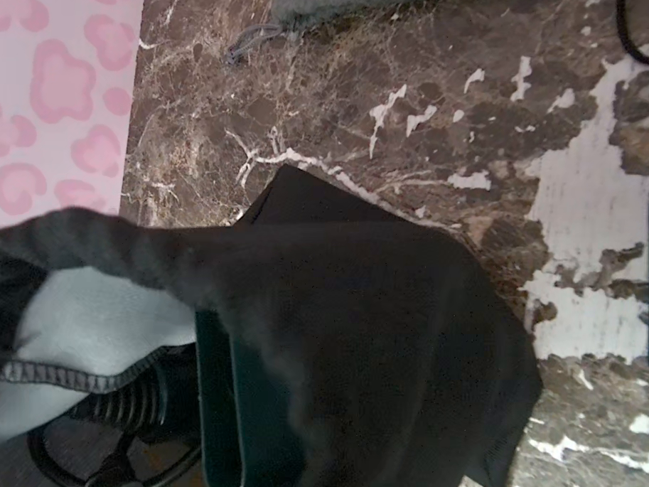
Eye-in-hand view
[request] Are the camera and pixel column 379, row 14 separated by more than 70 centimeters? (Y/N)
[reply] N
